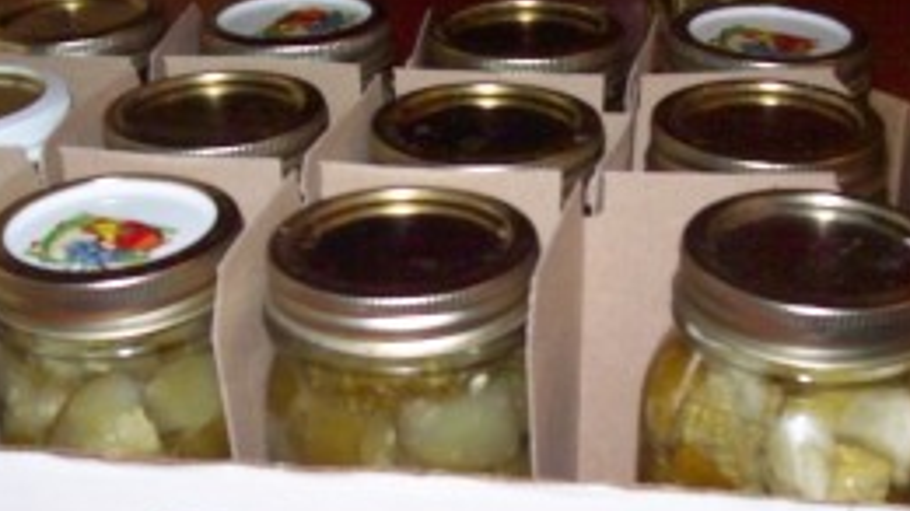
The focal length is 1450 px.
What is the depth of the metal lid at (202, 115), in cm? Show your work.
Edge pixels: (108, 107), (330, 120)
Real size ~ 7.6 cm
Apparent size = sqrt((330 - 108)**2 + (120 - 107)**2) = 222 px
Depth = focal length * real size / apparent size = 1450 * 7.6 / 222 = 49.6 cm
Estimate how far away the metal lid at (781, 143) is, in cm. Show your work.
Edge pixels: (650, 115), (886, 148)
Real size ~ 7.8 cm
Apparent size = sqrt((886 - 650)**2 + (148 - 115)**2) = 238 px
Depth = focal length * real size / apparent size = 1450 * 7.8 / 238 = 47.5 cm
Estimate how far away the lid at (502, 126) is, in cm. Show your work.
Edge pixels: (373, 117), (605, 140)
Real size ~ 7.9 cm
Apparent size = sqrt((605 - 373)**2 + (140 - 117)**2) = 233 px
Depth = focal length * real size / apparent size = 1450 * 7.9 / 233 = 49.2 cm
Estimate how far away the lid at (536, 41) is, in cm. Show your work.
Edge pixels: (425, 35), (625, 39)
Real size ~ 7.8 cm
Apparent size = sqrt((625 - 425)**2 + (39 - 35)**2) = 200 px
Depth = focal length * real size / apparent size = 1450 * 7.8 / 200 = 56.5 cm
